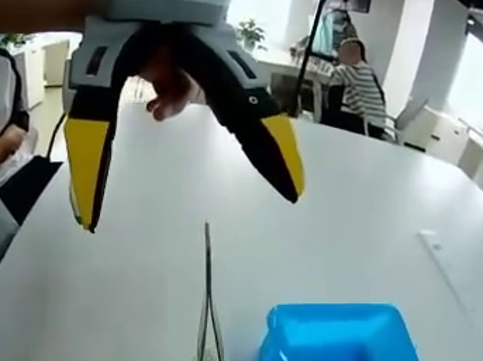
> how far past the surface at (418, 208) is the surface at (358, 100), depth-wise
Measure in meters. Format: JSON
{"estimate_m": 1.614}
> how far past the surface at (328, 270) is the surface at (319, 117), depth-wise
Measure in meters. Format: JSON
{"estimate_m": 2.000}
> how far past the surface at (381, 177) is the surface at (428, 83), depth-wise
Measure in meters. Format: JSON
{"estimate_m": 2.920}
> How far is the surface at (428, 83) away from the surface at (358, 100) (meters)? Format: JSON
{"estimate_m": 2.413}
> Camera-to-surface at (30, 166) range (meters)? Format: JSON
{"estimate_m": 0.728}
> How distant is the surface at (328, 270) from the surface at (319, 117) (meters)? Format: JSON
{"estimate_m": 2.159}
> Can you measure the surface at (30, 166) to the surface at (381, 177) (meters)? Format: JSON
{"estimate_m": 0.929}
